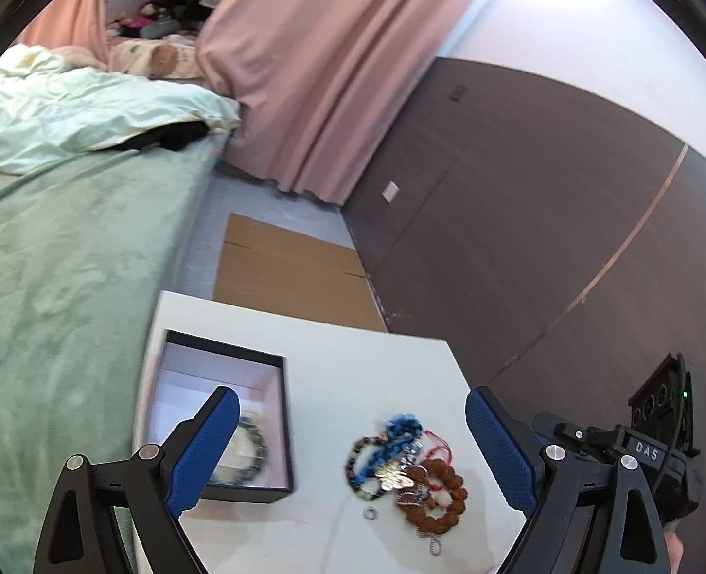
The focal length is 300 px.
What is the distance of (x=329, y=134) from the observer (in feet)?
4.71

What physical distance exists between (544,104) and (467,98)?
16.64 inches

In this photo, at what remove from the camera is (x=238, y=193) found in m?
1.44

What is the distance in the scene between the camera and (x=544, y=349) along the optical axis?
2.083 feet

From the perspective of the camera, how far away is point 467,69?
42.29 inches

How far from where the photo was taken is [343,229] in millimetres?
1702

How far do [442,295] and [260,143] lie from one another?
1183mm

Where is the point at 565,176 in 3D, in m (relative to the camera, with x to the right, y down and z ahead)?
(0.601, -0.324, 0.652)

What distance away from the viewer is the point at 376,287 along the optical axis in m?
1.34

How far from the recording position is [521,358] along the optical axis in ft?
2.25

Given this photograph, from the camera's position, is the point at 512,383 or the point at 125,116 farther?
the point at 512,383

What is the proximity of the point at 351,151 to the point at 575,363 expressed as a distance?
144.4 cm

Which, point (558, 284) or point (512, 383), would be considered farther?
point (512, 383)

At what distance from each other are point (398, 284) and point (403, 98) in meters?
1.05

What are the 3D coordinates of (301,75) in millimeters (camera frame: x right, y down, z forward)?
(-243, -1031, 1174)

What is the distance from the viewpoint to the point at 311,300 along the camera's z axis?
111.3cm

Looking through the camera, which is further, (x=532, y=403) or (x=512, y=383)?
(x=512, y=383)
